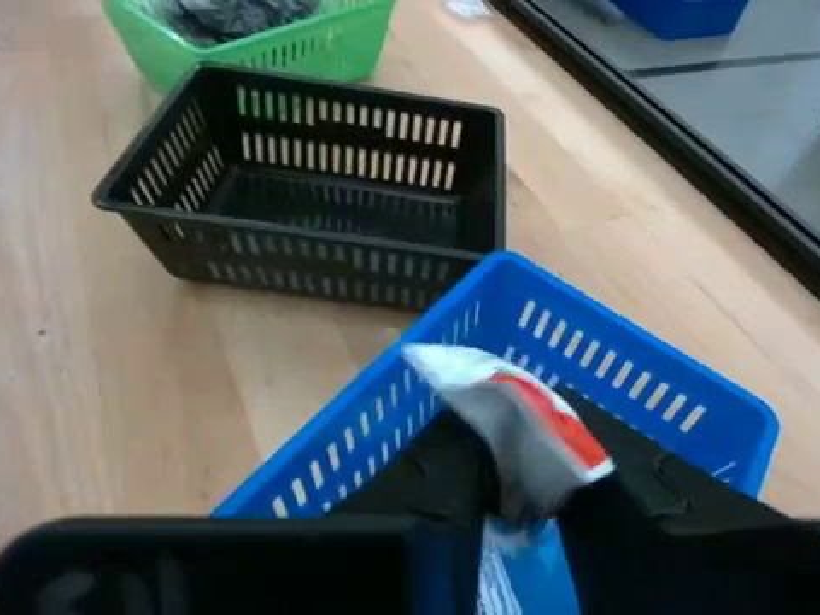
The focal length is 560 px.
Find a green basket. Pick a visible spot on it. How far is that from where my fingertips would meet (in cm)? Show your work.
Where the fingertips would meet: at (512, 406), depth ≈ 10.9 cm
Green basket: at (325, 48), depth ≈ 33.1 cm
Ahead = object depth - fingertip depth = 33.1 - 10.9 = 22.2 cm
Right of the fingertips ≈ -9.1 cm
Down from the fingertips ≈ -17.7 cm
Straight-line distance = √(ahead² + right² + down²) = √(22.2² + (-9.1)² + (-17.7)²) = 29.8 cm
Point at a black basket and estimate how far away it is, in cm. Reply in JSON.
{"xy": [306, 187], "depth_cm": 29.9}
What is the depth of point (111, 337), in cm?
22.5
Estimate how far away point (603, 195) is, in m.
0.339
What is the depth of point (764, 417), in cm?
17.5
